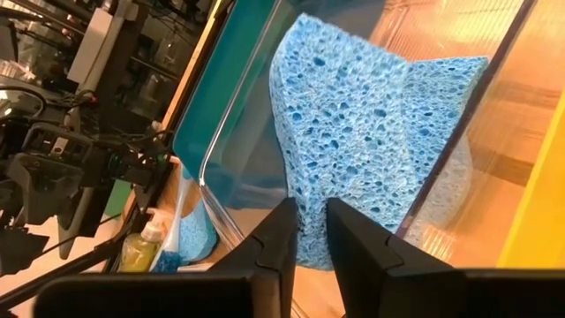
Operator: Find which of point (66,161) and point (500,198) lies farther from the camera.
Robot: point (66,161)
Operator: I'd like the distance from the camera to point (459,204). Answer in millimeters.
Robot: 171 mm
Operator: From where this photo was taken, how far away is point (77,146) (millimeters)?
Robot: 334 mm
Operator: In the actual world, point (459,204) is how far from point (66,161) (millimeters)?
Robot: 390 mm
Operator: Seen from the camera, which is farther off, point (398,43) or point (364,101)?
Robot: point (398,43)
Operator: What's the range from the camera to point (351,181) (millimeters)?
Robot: 111 mm
